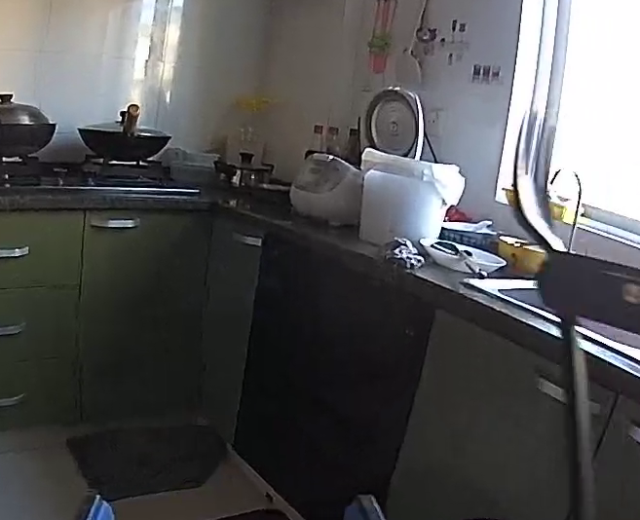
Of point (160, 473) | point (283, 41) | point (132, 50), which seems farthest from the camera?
point (283, 41)

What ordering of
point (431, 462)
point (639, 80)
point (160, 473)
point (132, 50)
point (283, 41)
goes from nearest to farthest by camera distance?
point (431, 462) < point (639, 80) < point (160, 473) < point (132, 50) < point (283, 41)

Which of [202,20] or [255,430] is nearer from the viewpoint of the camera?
[255,430]

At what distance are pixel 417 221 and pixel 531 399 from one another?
56.4cm

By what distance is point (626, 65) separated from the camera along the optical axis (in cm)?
147.3

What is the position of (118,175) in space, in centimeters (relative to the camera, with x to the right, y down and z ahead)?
(-62.2, -27.9, 180.5)

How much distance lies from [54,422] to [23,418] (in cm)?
10.0

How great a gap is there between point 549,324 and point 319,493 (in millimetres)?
760

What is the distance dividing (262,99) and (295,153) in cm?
30.9

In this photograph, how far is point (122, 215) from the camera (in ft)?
5.335

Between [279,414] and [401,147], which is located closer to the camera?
[279,414]

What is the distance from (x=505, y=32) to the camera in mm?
1637

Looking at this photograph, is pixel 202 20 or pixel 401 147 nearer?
pixel 401 147

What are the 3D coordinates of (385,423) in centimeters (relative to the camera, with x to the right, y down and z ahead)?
(14.3, 33.9, 123.1)

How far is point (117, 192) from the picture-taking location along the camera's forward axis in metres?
1.610

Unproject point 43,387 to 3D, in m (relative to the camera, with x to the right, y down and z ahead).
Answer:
(-0.811, 0.360, 1.601)

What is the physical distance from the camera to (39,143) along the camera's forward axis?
1.614 meters

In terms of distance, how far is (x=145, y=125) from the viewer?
7.050ft

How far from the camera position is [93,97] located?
1.998 m

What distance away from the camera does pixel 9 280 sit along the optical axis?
146.4 centimetres

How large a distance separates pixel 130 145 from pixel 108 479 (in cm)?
101.2

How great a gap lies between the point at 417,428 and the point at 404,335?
188mm

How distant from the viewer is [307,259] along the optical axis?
1.440m
